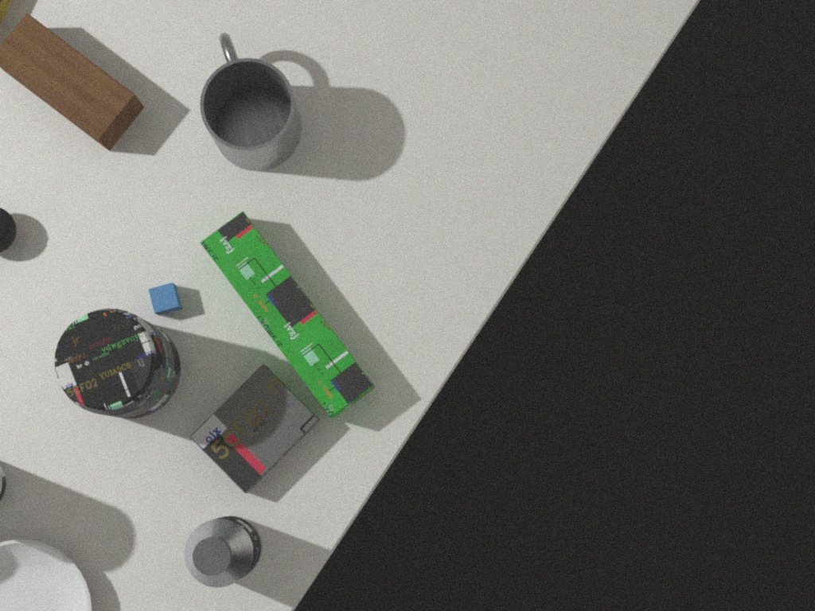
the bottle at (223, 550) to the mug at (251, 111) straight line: 41 cm.
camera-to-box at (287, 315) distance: 127 cm.
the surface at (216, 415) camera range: 127 cm.
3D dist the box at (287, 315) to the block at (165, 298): 11 cm.
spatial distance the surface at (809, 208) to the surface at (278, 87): 114 cm.
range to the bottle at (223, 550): 115 cm.
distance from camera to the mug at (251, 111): 133 cm.
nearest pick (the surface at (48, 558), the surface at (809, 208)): The surface at (48, 558).
